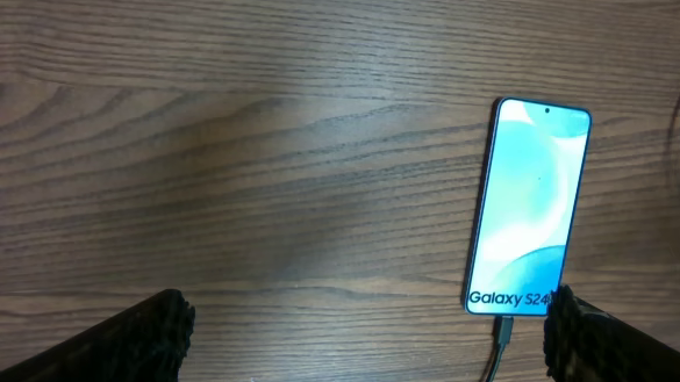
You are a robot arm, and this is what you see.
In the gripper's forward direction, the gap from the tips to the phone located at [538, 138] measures 18.0 cm.
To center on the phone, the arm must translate right.
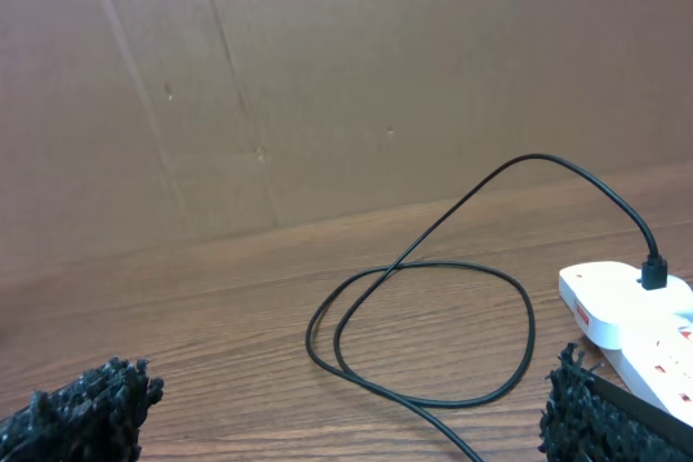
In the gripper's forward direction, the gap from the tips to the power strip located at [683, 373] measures 12.6 cm.
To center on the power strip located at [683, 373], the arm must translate right.
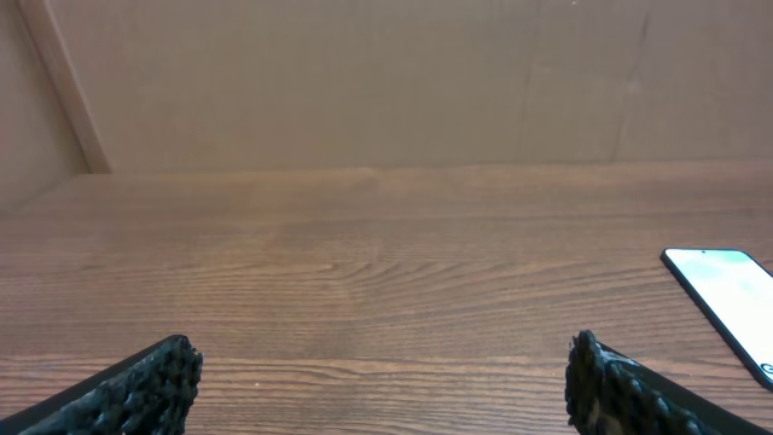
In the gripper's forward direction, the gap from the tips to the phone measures 21.4 cm.
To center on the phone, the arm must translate right.
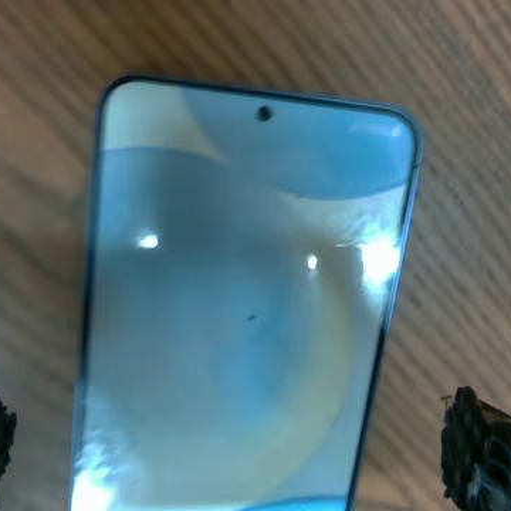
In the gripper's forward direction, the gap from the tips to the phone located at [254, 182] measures 3.3 cm.
